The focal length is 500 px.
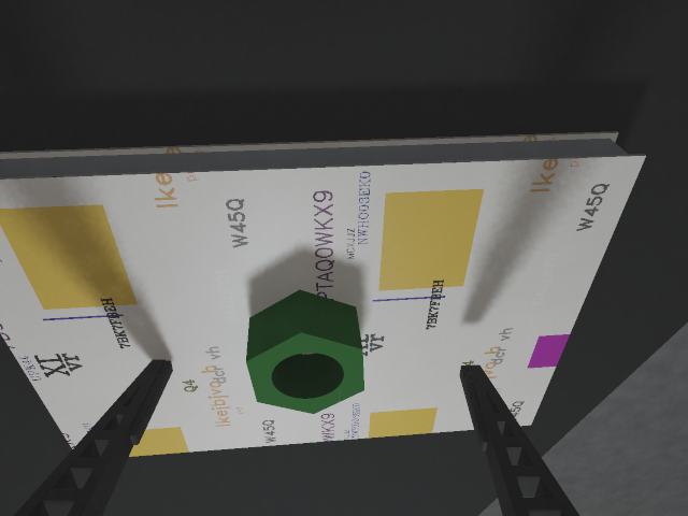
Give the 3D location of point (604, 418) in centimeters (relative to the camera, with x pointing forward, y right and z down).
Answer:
(140.1, 73.6, 45.4)

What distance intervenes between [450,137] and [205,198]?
66mm

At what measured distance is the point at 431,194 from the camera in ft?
0.417

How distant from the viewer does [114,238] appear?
0.127 m

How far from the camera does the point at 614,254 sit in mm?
166

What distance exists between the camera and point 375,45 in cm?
11.7

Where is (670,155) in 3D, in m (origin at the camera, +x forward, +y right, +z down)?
(0.143, 0.094, -0.030)

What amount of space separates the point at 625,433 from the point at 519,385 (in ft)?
5.136

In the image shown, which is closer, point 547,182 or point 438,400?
point 547,182

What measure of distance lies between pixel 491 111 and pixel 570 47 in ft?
0.075

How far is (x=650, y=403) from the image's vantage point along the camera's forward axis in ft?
4.508

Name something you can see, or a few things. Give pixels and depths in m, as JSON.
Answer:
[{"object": "book", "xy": [285, 226], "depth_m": 0.129}, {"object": "nut", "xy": [310, 372], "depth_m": 0.155}]

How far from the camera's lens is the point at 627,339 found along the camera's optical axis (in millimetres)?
195

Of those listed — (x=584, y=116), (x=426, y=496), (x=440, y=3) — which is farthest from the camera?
(x=426, y=496)

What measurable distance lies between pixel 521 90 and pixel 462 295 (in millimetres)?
60

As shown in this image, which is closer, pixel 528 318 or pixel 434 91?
pixel 434 91

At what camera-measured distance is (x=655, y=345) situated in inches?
7.82

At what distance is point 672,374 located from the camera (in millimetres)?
1296
